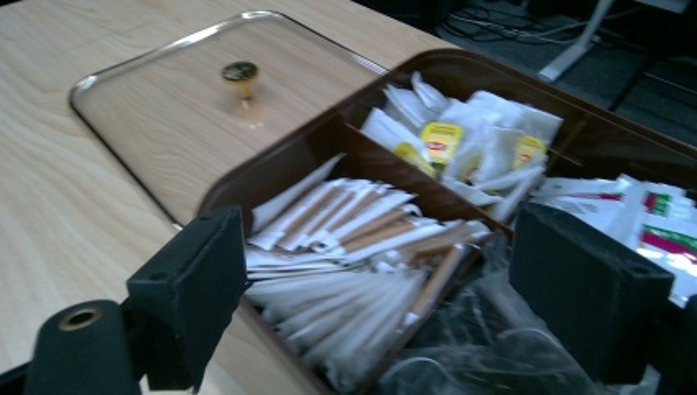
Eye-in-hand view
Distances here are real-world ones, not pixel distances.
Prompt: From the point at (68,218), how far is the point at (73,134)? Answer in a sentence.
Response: Going straight from the point at (68,218) to the point at (73,134) covers 9.4 cm.

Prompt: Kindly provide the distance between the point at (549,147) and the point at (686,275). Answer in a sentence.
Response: The distance from the point at (549,147) to the point at (686,275) is 11.8 cm.

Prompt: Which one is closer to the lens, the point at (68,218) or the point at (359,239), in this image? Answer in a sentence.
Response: Of the point at (68,218) and the point at (359,239), the one in front from the camera's view is the point at (359,239).

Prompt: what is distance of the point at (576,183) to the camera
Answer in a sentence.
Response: From the lens, the point at (576,183) is about 25.2 cm away.

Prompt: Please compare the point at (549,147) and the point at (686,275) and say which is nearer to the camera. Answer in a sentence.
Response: Of the point at (549,147) and the point at (686,275), the shallower in depth is the point at (686,275).

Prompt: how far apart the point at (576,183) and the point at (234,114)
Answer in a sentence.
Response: Going straight from the point at (576,183) to the point at (234,114) covers 28.3 cm.

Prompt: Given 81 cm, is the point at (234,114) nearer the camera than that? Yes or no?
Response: yes

